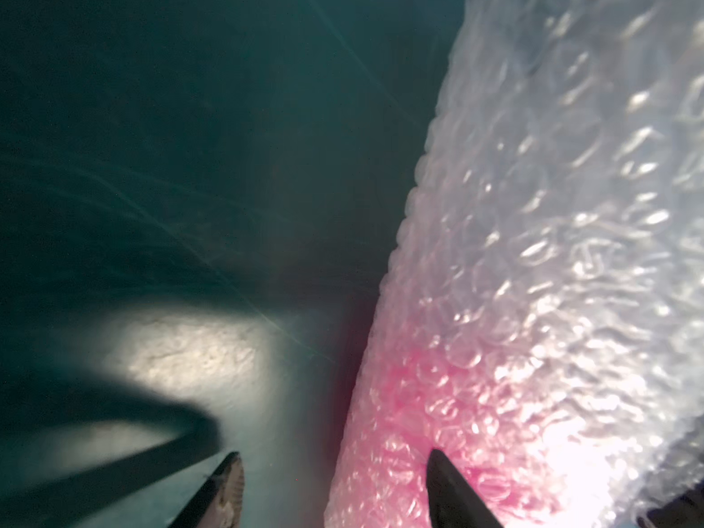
> At what distance from the camera does the spot at pixel <213, 341> appear?
A) 4.2 centimeters
B) 2.2 centimeters
C) 1.2 centimeters
D) 7.8 centimeters
D) 7.8 centimeters
> Which is further into the scene, the spot at pixel <179, 399> or the spot at pixel <16, 406>?
A) the spot at pixel <16, 406>
B) the spot at pixel <179, 399>
B) the spot at pixel <179, 399>
> How far off is the spot at pixel <358, 139> from whoever took this picture?
A) 14.6 centimeters
B) 8.4 centimeters
B) 8.4 centimeters
> Please determine how far apart the spot at pixel <87, 469> and the spot at pixel <358, 139> are.
A) 5.5 centimeters
B) 10.3 centimeters
B) 10.3 centimeters
> What's the range from the camera to the spot at pixel <87, 469>?
A) 9.9 centimeters
B) 6.8 centimeters
C) 14.4 centimeters
D) 4.6 centimeters
B) 6.8 centimeters
> need distance the spot at pixel <16, 406> to the spot at pixel <175, 401>
A) 7.9 centimeters
B) 4.9 centimeters
C) 1.9 centimeters
D) 3.0 centimeters
D) 3.0 centimeters
> I want to know how far the spot at pixel <126, 419> is from the camera.
A) 2.5 centimeters
B) 4.2 centimeters
C) 11.6 centimeters
D) 7.0 centimeters
D) 7.0 centimeters
> What's the range from the camera to the spot at pixel <175, 401>?
A) 7.7 centimeters
B) 11.5 centimeters
A) 7.7 centimeters
